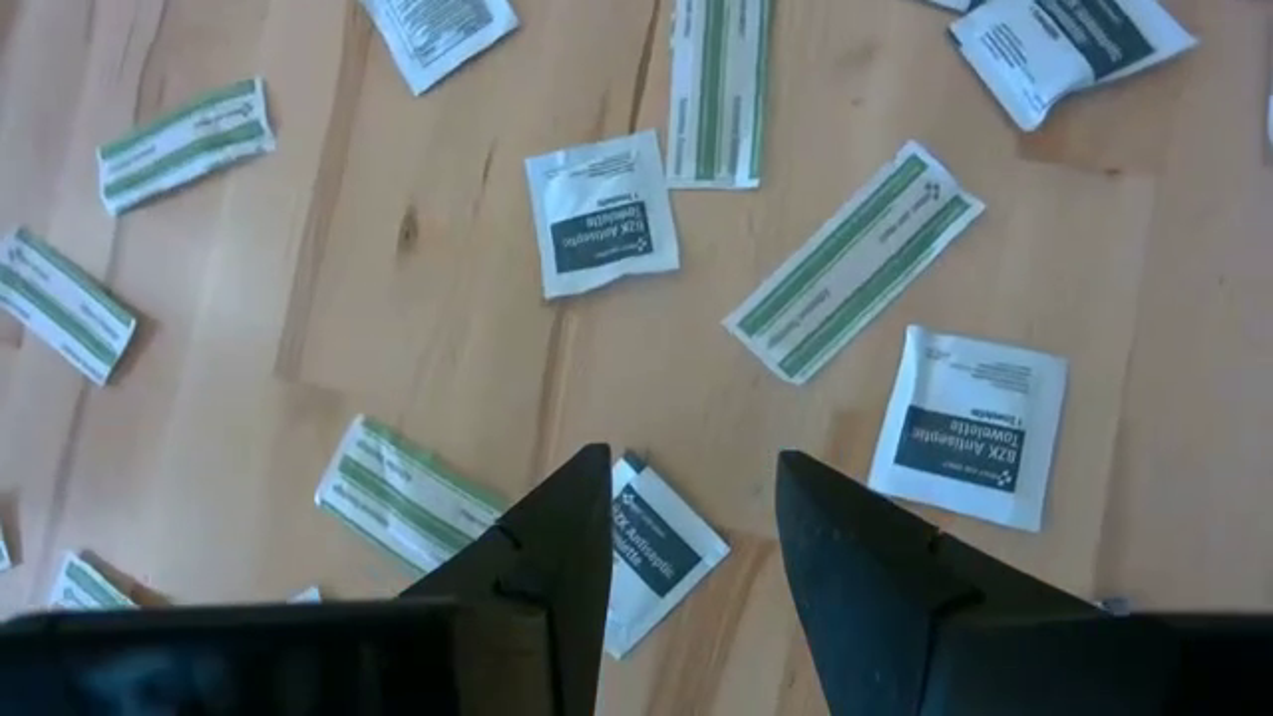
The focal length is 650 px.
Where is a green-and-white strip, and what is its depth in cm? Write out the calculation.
Location: (904, 217)
Endpoints: (760, 356), (949, 174)
Apparent size = √((949 − 760)² + (356 − 174)²) = 262 px
Real size ≈ 8.9 cm
Distance = focal length × real size / apparent size = 650 × 8.9 / 262 = 22.1 cm
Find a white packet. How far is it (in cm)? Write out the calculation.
Location: (965, 446)
Endpoints: (953, 509), (990, 343)
Apparent size = √((990 − 953)² + (509 − 343)²) = 170 px
Real size ≈ 5.6 cm
Distance = focal length × real size / apparent size = 650 × 5.6 / 170 = 21.4 cm
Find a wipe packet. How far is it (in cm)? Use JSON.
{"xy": [1045, 48], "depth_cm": 21.3}
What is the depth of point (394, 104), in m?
0.261
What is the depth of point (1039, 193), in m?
0.211
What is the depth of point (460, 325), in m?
0.247
